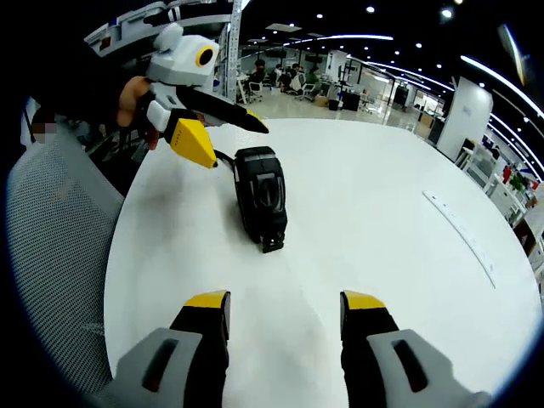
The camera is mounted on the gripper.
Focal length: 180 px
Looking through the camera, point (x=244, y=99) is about 346.3 cm away.
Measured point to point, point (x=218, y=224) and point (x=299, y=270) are 11.1 cm apart.
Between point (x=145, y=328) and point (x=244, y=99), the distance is 425.6 cm.
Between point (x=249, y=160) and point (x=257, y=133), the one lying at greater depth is point (x=257, y=133).
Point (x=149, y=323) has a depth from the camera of 11.5 cm.
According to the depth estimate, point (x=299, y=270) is 17.8 cm from the camera.
